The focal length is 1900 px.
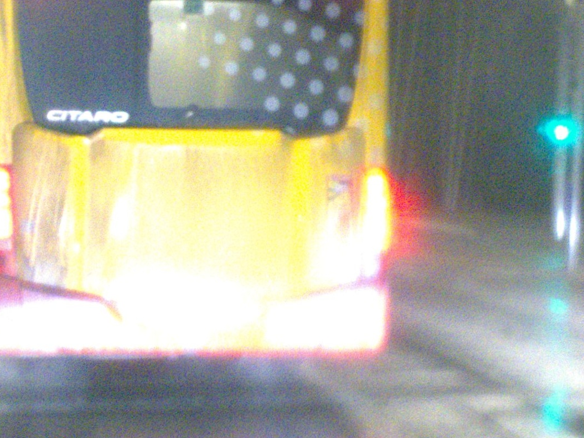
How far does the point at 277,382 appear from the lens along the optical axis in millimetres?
11139

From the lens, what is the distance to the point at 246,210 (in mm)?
11080

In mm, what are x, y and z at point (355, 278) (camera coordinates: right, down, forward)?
(374, 352, 11211)

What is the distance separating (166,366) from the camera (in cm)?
1108

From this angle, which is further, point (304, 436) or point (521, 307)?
point (521, 307)

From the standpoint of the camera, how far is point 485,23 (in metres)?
57.5

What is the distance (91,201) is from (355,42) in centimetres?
181

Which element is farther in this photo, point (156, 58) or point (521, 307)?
point (521, 307)

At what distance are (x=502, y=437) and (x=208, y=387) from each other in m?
1.73

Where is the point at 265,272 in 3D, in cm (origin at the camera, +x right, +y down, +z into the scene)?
(-15, 31, 1112)

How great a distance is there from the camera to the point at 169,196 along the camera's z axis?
11.0 metres

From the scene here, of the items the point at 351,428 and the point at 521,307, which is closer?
the point at 351,428

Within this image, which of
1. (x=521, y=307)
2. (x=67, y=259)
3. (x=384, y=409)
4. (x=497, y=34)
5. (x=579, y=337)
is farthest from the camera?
(x=497, y=34)

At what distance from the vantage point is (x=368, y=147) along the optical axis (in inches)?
440

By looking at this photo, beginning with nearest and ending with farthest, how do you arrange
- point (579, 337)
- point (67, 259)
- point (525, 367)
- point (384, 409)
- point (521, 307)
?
point (67, 259) < point (384, 409) < point (525, 367) < point (579, 337) < point (521, 307)

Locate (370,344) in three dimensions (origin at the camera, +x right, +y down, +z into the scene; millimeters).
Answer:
(462, 736, 11238)

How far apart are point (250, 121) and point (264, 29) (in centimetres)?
54

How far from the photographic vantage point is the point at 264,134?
11.1 meters

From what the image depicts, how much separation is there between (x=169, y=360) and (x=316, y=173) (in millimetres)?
1382

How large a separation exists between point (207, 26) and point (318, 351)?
200cm

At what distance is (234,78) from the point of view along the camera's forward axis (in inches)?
435

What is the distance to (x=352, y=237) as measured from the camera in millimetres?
11216

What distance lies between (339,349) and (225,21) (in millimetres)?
2030
